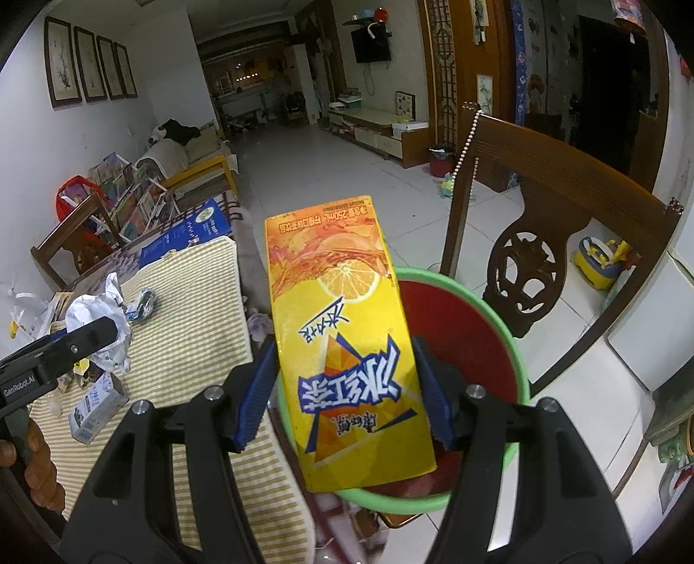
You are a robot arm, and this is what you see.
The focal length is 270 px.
farther from viewpoint the spot at 276,129 vs the spot at 307,334: spot at 276,129
distance the spot at 391,167 to the spot at 311,242 (m): 2.54
distance camera to the spot at 311,242 (m): 0.12
distance between the spot at 276,49 and the spot at 418,122 (m): 4.07
real distance the spot at 307,334 to the spot at 276,129 (m): 5.44
the spot at 502,359 depth value (m): 0.24
the spot at 276,49 depth from viewpoint (m): 3.90
estimated depth of the spot at 391,167 (m): 2.41
